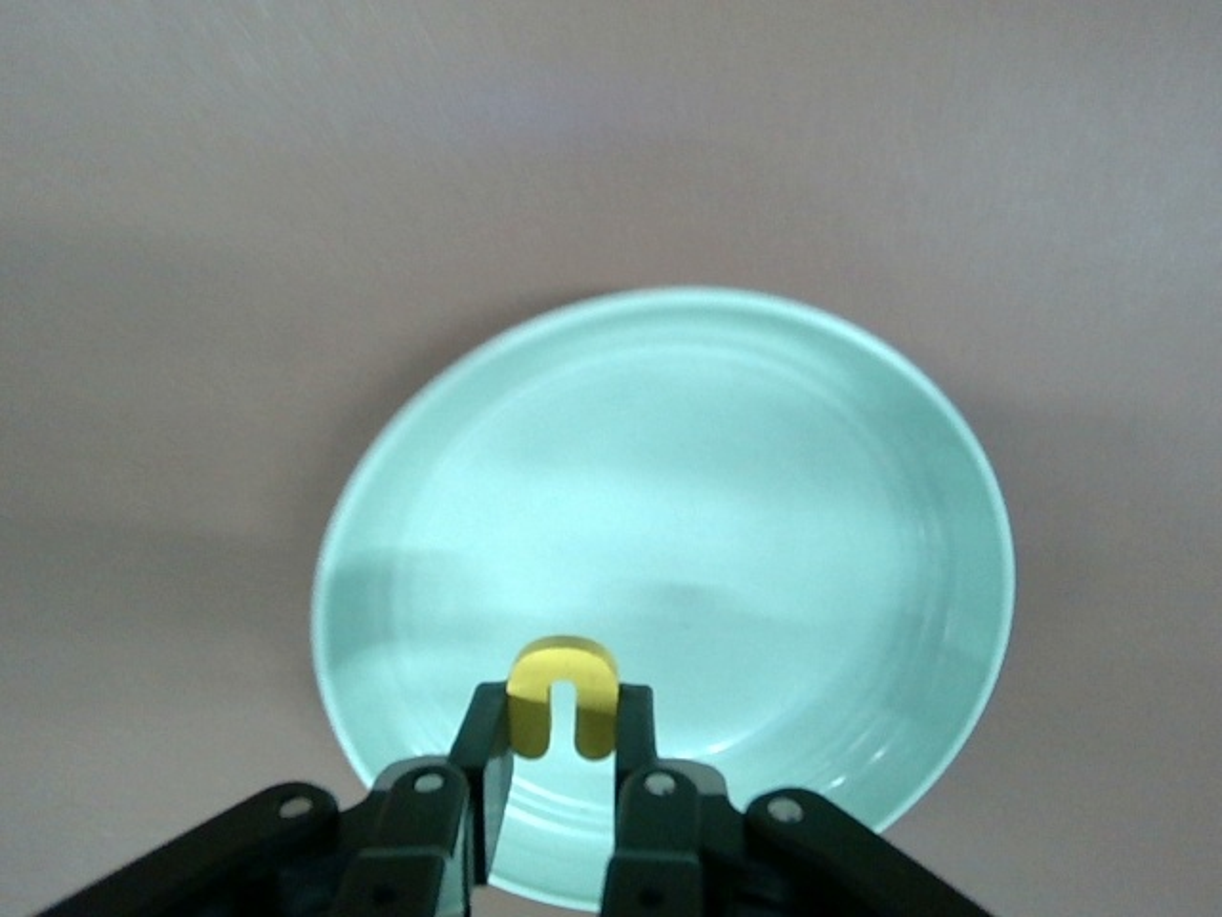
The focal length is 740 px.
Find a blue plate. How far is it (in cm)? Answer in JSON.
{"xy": [707, 482], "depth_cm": 21.6}
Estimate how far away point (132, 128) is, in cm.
18.2
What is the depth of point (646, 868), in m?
0.092
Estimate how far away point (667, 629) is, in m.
0.230
